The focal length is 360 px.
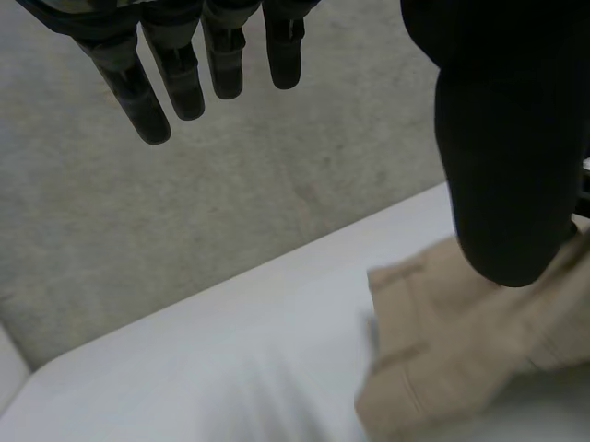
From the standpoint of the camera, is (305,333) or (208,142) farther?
(208,142)

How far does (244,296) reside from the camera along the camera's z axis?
0.624 m

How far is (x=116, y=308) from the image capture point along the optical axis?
2.240 ft

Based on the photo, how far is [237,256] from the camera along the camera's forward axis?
73.9cm

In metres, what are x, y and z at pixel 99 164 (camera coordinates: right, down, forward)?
(-0.349, -0.106, 0.637)

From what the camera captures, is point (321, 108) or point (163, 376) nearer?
point (163, 376)

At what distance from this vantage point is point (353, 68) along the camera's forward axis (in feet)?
2.474

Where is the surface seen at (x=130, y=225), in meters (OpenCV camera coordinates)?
(-0.307, 0.002, 0.669)

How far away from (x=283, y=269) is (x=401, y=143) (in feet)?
1.301

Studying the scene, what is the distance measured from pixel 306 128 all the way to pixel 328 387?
530mm

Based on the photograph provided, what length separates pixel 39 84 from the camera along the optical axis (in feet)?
1.944

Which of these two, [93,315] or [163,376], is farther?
[93,315]

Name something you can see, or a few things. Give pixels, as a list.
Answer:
- shorts [442,341]

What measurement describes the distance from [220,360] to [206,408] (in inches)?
3.35

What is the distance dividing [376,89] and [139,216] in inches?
21.67

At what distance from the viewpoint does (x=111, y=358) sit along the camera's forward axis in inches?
22.38

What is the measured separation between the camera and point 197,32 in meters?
0.650

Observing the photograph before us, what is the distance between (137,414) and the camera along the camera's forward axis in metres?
0.398
